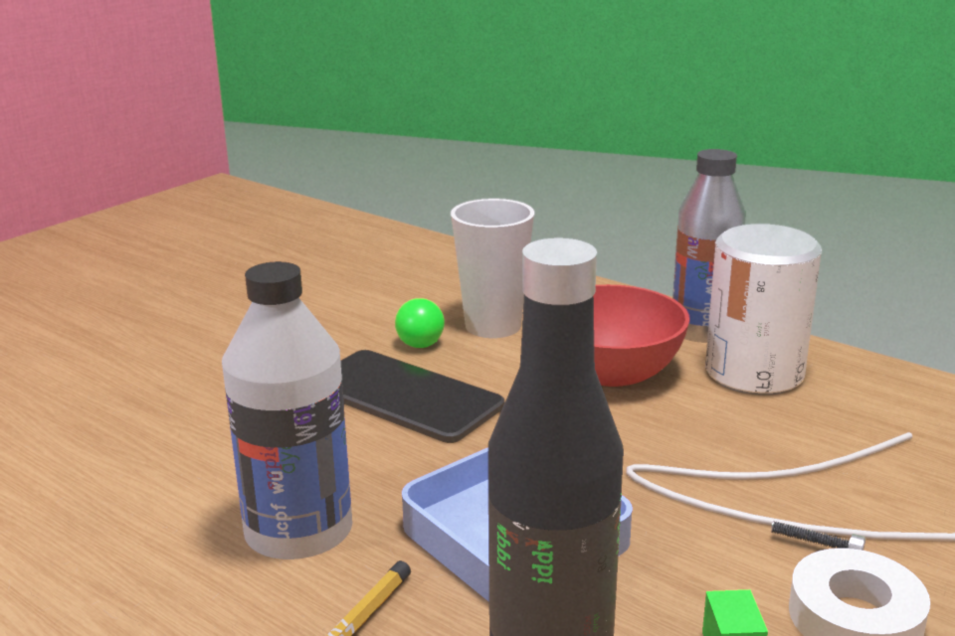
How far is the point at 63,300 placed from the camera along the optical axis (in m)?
0.97

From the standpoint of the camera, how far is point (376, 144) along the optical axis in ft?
14.58

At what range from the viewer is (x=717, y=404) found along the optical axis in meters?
0.78

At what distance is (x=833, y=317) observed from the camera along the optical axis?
9.481 ft

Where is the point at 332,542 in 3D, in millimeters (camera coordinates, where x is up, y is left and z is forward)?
(-132, 85, 636)

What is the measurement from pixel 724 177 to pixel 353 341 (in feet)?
1.06

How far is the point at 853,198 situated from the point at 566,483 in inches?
141.05

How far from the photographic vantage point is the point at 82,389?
0.82 metres

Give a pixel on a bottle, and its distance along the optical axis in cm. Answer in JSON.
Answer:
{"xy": [555, 462], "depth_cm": 45.0}

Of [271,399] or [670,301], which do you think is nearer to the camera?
[271,399]

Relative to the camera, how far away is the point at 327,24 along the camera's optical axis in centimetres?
445.7

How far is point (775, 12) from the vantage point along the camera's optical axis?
12.699 feet

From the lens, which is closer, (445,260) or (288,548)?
(288,548)

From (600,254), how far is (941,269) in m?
1.00

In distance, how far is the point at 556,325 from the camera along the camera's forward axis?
0.44 metres

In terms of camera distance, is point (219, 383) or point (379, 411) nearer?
point (379, 411)

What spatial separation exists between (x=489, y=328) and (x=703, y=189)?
0.666 ft

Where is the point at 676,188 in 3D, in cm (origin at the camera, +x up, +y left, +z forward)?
(46.8, -71.8, 388.6)
